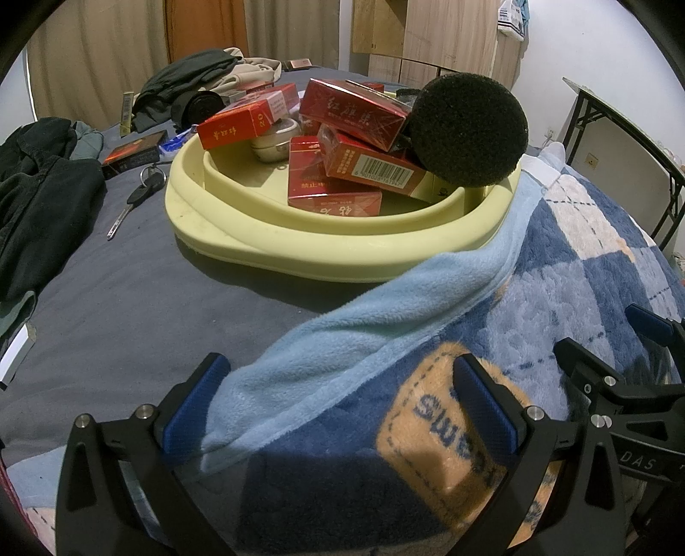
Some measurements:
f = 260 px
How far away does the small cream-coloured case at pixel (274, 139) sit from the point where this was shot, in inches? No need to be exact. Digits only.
7

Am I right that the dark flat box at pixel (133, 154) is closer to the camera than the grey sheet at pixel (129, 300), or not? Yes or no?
no

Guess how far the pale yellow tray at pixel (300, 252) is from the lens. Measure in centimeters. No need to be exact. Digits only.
10

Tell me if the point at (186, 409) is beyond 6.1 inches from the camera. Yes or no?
no

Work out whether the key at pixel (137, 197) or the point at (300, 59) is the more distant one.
point at (300, 59)

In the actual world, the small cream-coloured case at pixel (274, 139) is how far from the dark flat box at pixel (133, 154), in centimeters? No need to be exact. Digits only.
18

